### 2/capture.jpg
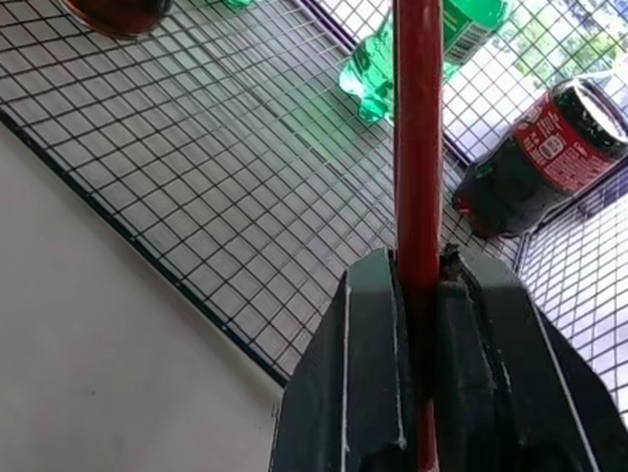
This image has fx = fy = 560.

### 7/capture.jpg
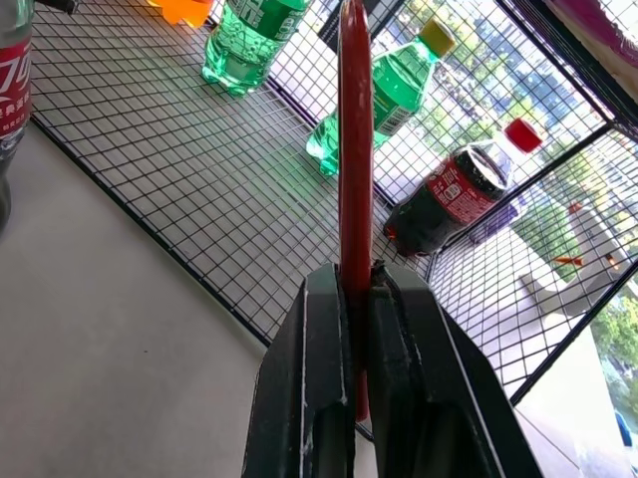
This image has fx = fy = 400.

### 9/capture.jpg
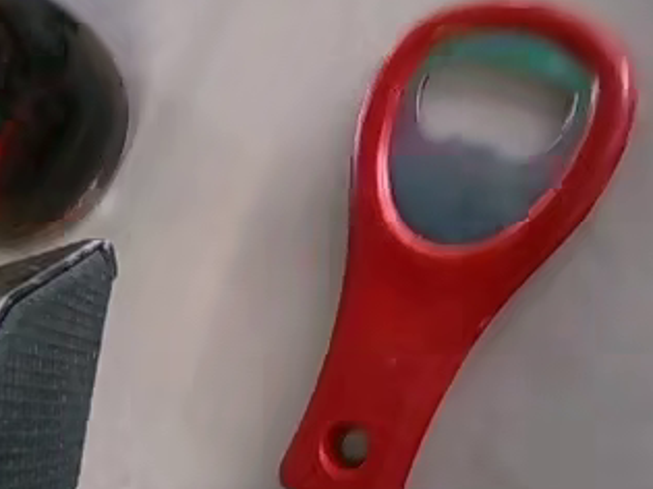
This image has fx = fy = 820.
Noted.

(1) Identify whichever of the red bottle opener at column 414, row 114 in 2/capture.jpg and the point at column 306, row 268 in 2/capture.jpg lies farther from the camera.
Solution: That would be the point at column 306, row 268 in 2/capture.jpg.
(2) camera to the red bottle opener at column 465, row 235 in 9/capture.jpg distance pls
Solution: The depth is 5.3 inches.
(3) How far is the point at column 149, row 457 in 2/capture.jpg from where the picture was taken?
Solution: Depth: 7.2 inches.
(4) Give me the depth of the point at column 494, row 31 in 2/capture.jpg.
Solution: It's about 12.3 inches away.
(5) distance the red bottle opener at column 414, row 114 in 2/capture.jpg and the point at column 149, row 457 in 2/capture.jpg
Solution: Roughly 6.0 inches.
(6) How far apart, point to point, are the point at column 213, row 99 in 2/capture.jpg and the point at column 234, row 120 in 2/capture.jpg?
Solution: About 0.6 inches, straight-line.
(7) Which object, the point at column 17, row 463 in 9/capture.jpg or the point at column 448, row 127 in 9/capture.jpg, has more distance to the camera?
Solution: The point at column 448, row 127 in 9/capture.jpg, I'd say.
